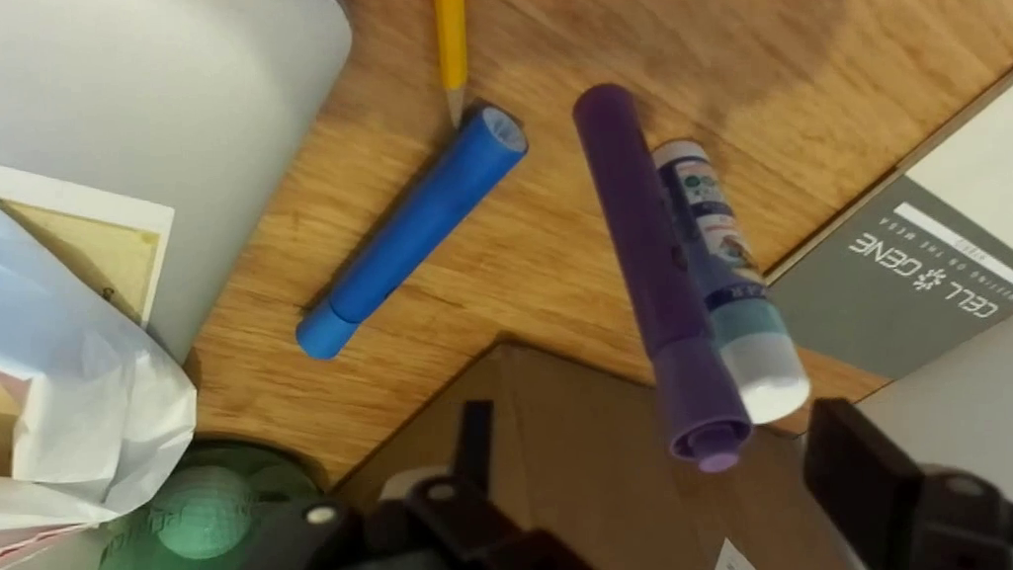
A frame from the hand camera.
Query: Which side of the purple marker at column 705, row 414 is the blue marker at column 485, row 152 on in the image, left or right?
Result: left
Query: Ignoring left and right, is the blue marker at column 485, row 152 up or down from the purple marker at column 705, row 414 in the picture?
Result: up
Query: Is the blue marker at column 485, row 152 wider than 0.035 metres in width? True or false?
Result: false
